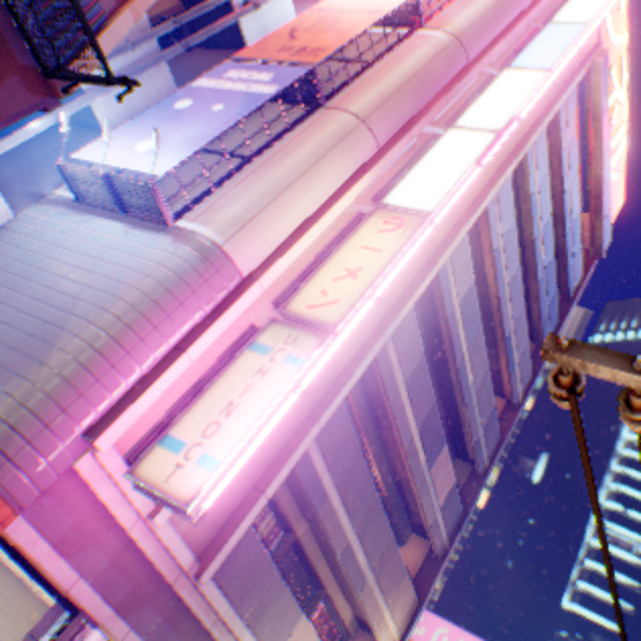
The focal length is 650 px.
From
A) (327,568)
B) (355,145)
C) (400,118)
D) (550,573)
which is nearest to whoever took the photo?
(355,145)

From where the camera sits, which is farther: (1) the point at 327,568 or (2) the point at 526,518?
(2) the point at 526,518

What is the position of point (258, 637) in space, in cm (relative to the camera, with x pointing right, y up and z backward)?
(-109, -633, -1491)

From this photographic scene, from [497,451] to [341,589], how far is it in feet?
25.0

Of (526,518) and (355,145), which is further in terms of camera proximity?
(526,518)

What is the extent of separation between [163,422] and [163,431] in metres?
0.15

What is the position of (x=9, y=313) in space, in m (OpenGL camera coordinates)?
(-4.79, 0.23, -11.25)

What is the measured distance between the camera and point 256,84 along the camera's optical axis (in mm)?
13511

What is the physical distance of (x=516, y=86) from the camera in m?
16.1

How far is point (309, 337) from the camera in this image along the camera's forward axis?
37.6 feet

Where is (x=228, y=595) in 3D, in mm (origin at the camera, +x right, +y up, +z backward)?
(-1577, -5014, -13657)

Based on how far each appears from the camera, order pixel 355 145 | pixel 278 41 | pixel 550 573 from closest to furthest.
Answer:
pixel 355 145
pixel 278 41
pixel 550 573

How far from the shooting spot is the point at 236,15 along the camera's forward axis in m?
15.6

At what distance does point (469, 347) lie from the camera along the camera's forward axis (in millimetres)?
20132

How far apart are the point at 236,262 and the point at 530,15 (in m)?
12.6

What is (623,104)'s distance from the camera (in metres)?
28.5

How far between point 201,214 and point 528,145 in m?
12.3

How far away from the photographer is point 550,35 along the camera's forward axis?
58.8ft

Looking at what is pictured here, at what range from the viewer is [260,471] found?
44.9 ft

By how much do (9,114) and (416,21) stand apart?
40.1 feet

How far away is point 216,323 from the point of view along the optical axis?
11120 millimetres

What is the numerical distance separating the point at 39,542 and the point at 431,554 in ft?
49.4

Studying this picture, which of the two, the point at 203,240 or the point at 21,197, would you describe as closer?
the point at 203,240
